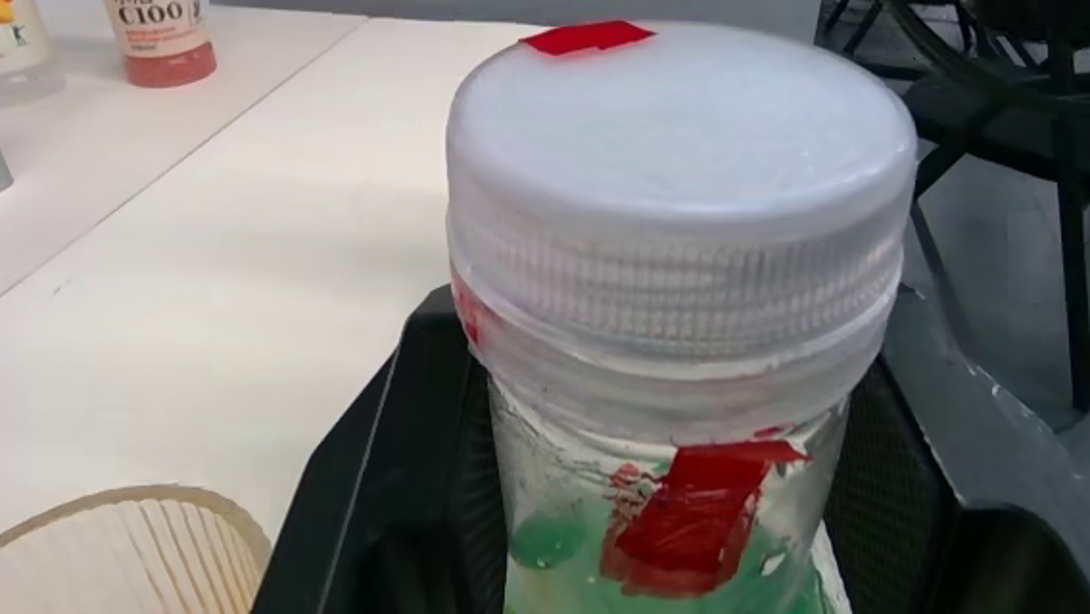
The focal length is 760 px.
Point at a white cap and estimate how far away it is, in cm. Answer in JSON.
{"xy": [684, 164], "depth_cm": 5.5}
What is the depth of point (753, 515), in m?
0.063
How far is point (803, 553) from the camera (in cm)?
7.1
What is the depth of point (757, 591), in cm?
6.8
